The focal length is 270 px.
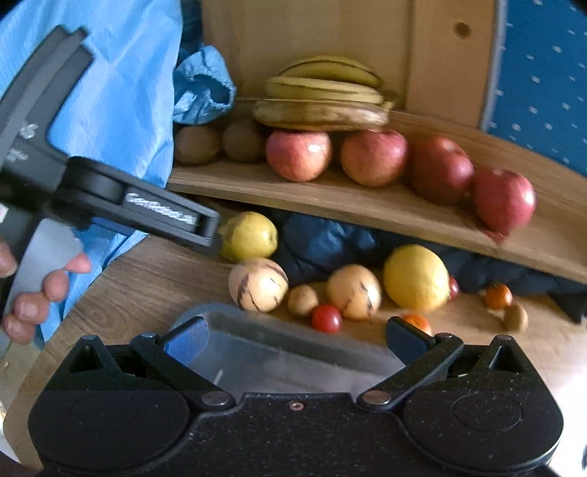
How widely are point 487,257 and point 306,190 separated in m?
0.196

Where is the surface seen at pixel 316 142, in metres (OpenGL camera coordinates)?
(0.018, 0.101, -0.238)

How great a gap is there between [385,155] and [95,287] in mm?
341

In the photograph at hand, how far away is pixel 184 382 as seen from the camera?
60 mm

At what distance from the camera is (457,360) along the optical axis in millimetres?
77

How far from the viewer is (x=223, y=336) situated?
220mm

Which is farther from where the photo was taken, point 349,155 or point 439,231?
point 349,155

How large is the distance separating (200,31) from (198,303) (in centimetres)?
35.0

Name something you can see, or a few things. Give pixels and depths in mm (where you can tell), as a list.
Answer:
- clear plastic container [293, 352]
- apples [371, 156]: 230 mm

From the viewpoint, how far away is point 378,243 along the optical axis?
253 millimetres

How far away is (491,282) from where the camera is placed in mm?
231

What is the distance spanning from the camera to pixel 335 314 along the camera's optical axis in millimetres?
218

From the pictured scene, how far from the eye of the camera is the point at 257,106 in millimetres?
250

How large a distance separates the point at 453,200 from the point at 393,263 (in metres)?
0.089

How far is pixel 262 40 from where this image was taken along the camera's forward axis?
0.838 ft

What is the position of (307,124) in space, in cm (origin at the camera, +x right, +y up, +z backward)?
(1.0, 11.2, -22.1)

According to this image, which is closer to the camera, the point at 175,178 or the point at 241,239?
the point at 241,239
